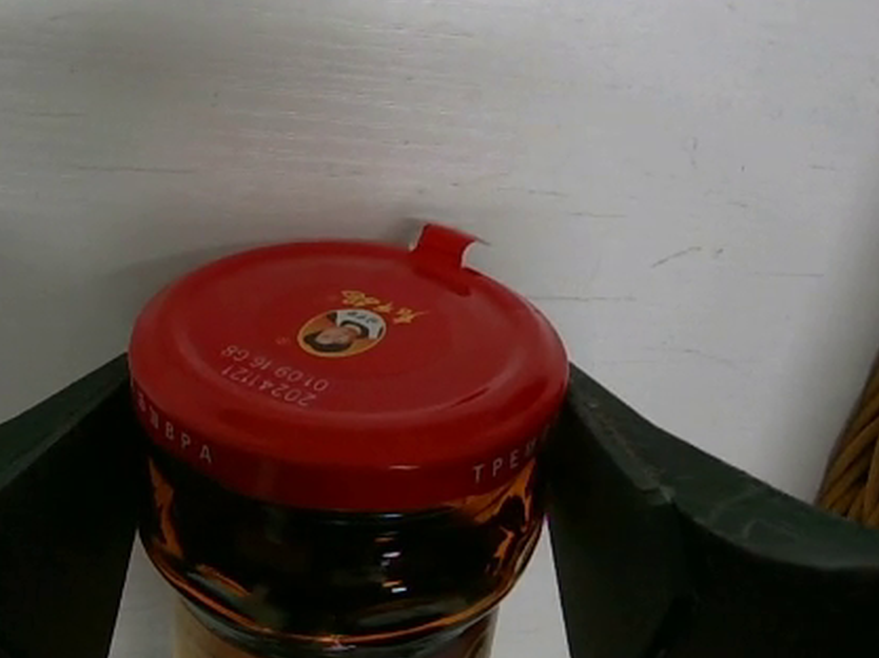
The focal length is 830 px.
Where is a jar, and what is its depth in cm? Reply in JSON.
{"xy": [350, 401], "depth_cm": 11.0}
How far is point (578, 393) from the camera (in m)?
0.12
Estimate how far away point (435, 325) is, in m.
0.13
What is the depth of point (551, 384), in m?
0.12
